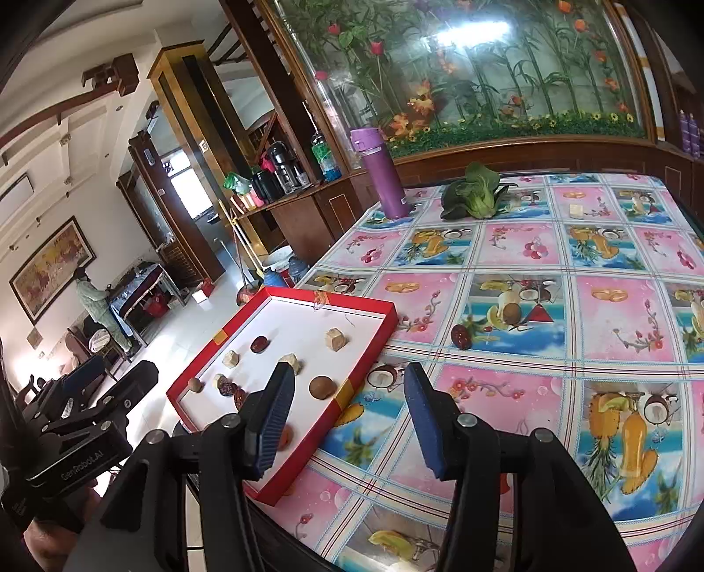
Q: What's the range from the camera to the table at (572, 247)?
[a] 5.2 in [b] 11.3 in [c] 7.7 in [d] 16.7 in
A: [b] 11.3 in
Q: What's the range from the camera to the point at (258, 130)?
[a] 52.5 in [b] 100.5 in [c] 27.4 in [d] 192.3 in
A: [d] 192.3 in
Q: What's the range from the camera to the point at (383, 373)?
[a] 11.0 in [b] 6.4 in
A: [a] 11.0 in
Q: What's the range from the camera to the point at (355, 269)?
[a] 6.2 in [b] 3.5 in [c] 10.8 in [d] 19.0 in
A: [d] 19.0 in
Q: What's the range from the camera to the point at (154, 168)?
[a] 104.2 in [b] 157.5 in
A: [a] 104.2 in
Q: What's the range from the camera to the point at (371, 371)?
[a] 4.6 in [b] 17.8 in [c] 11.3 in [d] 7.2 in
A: [c] 11.3 in
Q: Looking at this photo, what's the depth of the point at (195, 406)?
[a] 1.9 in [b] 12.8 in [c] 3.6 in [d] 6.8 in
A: [b] 12.8 in
